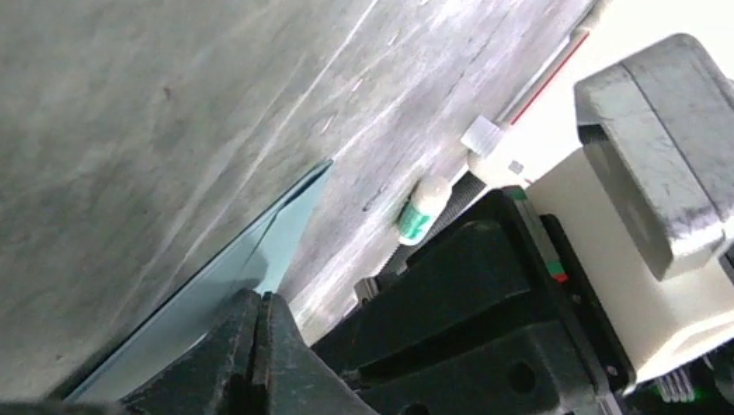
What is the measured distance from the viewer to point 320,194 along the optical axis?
0.144m

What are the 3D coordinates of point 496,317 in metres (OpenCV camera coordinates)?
(0.034, 0.030, 0.166)

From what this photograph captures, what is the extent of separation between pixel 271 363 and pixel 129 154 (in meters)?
0.046

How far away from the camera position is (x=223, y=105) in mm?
71

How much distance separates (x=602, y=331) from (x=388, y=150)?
7.8cm

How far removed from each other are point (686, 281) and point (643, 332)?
0.056 ft

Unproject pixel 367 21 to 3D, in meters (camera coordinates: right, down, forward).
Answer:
(0.000, -0.029, 0.095)

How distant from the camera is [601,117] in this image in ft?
0.425

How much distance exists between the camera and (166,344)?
116 millimetres

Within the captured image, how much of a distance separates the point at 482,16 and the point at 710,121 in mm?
69

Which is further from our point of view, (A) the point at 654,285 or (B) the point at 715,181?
(A) the point at 654,285

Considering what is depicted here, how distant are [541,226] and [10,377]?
0.140m

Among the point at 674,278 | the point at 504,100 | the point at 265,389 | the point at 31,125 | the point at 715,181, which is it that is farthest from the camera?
the point at 504,100

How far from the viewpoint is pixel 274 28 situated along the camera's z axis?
2.73 inches

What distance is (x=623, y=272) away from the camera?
0.162 meters

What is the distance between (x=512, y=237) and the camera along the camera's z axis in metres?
0.169

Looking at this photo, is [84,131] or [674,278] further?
[674,278]

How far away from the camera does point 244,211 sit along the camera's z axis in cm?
10.5

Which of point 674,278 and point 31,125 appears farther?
point 674,278

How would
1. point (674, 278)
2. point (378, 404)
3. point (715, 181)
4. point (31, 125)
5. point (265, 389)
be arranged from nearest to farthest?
point (31, 125)
point (265, 389)
point (715, 181)
point (674, 278)
point (378, 404)

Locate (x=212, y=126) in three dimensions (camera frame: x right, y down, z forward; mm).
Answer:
(-19, -10, 72)

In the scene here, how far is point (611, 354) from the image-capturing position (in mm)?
163
